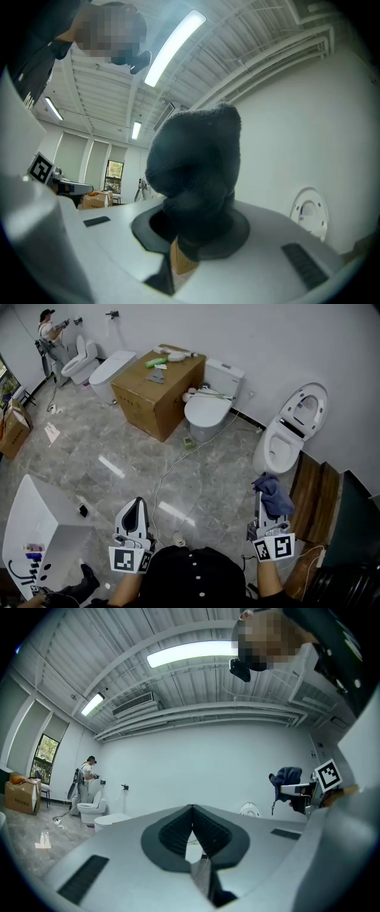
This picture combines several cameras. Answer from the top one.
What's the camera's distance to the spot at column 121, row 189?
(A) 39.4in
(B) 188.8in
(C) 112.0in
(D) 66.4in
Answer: (C) 112.0in
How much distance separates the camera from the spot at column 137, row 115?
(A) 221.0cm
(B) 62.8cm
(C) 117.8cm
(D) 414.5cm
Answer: (A) 221.0cm
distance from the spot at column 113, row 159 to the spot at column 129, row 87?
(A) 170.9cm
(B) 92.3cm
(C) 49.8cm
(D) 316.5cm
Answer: (D) 316.5cm
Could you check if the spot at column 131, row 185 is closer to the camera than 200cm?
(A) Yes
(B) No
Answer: (B) No
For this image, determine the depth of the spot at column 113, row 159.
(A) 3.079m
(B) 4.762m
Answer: (A) 3.079m
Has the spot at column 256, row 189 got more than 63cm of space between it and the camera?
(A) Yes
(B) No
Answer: (A) Yes
